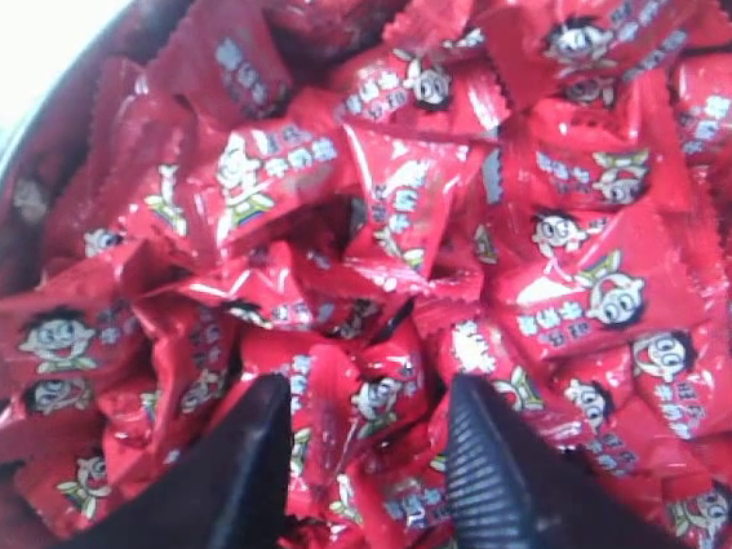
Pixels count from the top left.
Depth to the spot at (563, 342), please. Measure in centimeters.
About 13.7 cm from the camera.
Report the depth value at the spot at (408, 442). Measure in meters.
Roughly 0.145 m.
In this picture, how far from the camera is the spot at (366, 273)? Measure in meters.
It's 0.138 m away.
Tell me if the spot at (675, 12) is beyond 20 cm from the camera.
No.
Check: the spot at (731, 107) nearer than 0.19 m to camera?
Yes.
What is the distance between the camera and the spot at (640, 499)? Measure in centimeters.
That's 14.5 cm.
